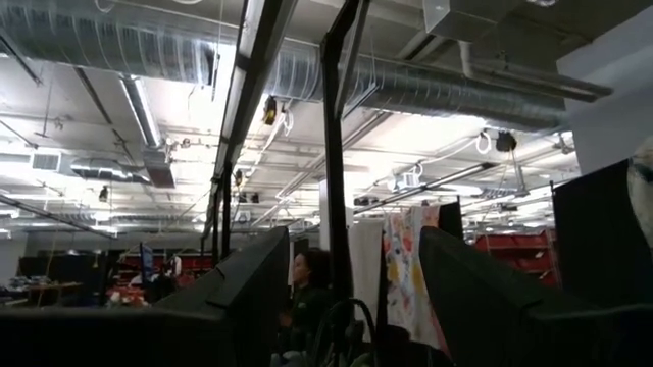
| viewer distance to the spot at pixel 227,150 | 9.6 feet |
| the spot at pixel 127,62 distance from lens | 7.3 feet |
| deeper object, the spot at pixel 277,101 vs the spot at pixel 373,133 | the spot at pixel 373,133 |
| lens-to-spot at pixel 587,104 distance | 10.0 feet |
